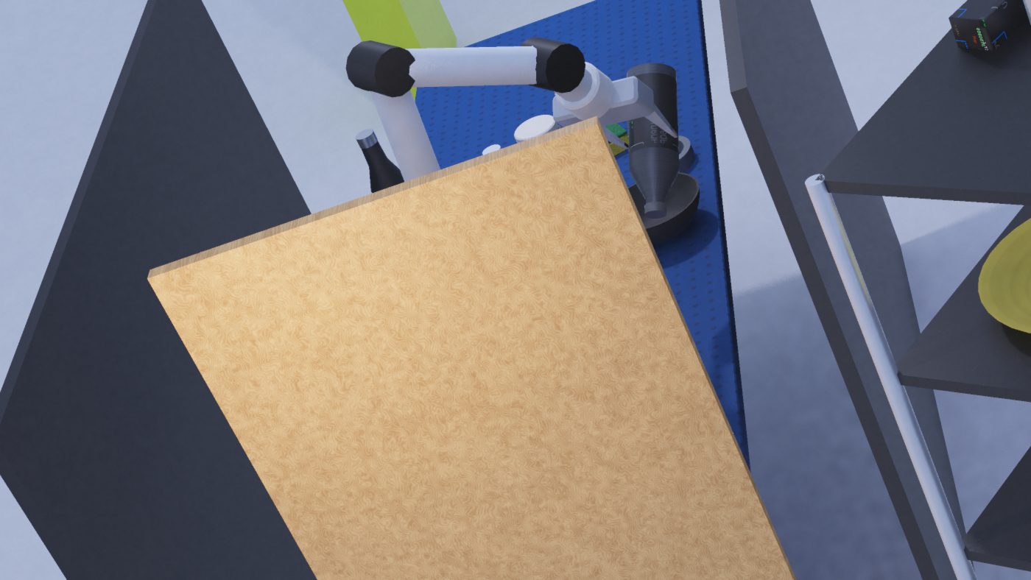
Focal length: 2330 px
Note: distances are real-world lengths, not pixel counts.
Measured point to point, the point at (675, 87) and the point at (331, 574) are 3 ft apart.
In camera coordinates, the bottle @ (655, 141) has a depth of 10 ft.
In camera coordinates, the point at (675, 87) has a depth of 11 ft.
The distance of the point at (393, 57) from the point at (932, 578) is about 3 ft.
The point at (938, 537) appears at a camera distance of 11 ft.
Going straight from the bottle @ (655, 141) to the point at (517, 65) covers 1 ft.
